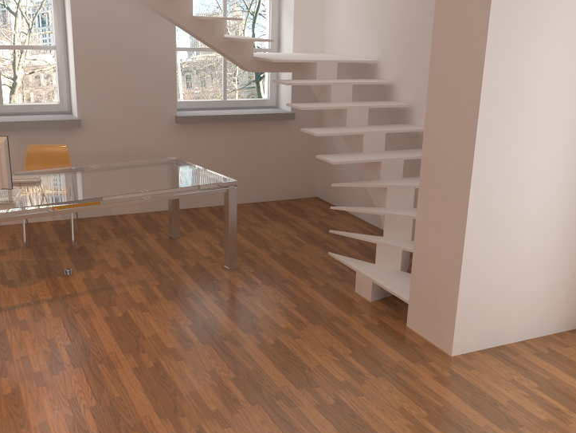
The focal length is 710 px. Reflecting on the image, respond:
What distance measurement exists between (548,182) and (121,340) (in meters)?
2.89

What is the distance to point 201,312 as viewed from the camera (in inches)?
196

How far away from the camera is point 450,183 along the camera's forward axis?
4.30m

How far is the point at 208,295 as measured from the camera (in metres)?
5.31

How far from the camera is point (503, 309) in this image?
4.53m

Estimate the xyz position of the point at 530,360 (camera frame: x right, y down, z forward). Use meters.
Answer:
(1.54, 0.91, 4.41)

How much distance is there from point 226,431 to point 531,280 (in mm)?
2260

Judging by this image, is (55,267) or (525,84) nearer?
(525,84)

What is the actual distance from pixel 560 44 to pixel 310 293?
248 centimetres

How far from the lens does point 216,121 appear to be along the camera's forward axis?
746cm

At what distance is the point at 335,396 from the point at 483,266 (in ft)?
4.11

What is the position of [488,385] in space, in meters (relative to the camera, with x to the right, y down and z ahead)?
(1.18, 0.99, 4.09)

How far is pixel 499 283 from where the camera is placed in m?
4.45

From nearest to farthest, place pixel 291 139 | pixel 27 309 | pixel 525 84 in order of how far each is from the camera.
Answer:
1. pixel 525 84
2. pixel 27 309
3. pixel 291 139

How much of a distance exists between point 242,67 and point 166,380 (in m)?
3.72

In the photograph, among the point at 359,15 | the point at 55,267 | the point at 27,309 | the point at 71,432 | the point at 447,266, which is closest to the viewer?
the point at 71,432

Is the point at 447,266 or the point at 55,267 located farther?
the point at 55,267

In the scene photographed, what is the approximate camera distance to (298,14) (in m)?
7.64

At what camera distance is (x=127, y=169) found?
5.96m

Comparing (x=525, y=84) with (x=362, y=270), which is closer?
(x=525, y=84)

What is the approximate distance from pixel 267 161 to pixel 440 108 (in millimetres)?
3773

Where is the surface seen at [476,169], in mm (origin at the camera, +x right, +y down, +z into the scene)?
(1103, -274, 4123)

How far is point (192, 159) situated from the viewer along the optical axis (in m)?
7.54
